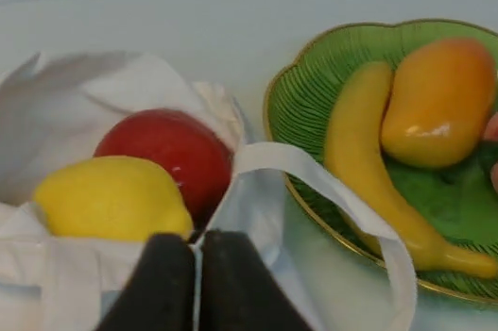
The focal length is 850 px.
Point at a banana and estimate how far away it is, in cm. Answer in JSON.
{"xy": [353, 162], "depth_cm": 50.0}
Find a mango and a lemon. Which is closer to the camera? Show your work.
Mango: pixel (446, 82), depth ≈ 54.5 cm
Lemon: pixel (110, 197), depth ≈ 38.9 cm
Depths: 38.9 < 54.5
Closer: lemon
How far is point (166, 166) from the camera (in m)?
0.445
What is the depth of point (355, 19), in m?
0.684
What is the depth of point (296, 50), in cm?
64.9
